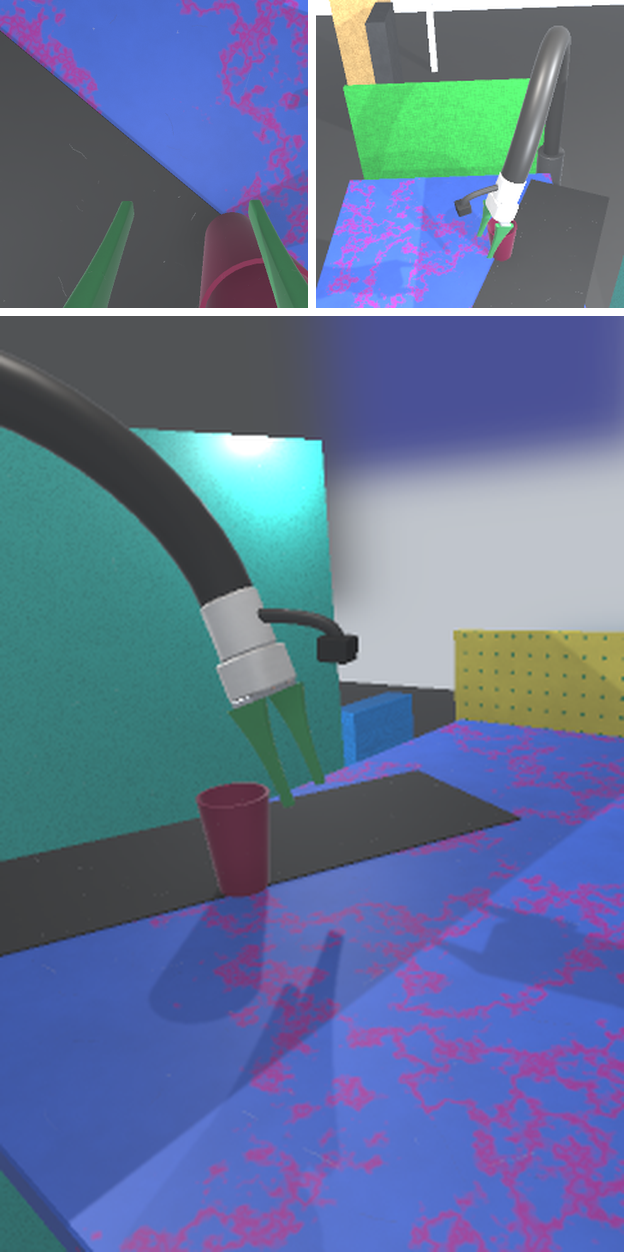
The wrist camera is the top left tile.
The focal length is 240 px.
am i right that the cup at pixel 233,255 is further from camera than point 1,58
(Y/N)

N

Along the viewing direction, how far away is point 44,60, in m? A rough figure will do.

0.24

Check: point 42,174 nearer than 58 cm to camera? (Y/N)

Y

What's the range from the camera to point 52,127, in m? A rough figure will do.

0.24

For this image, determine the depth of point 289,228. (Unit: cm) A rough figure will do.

22

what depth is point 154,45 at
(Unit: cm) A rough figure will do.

22

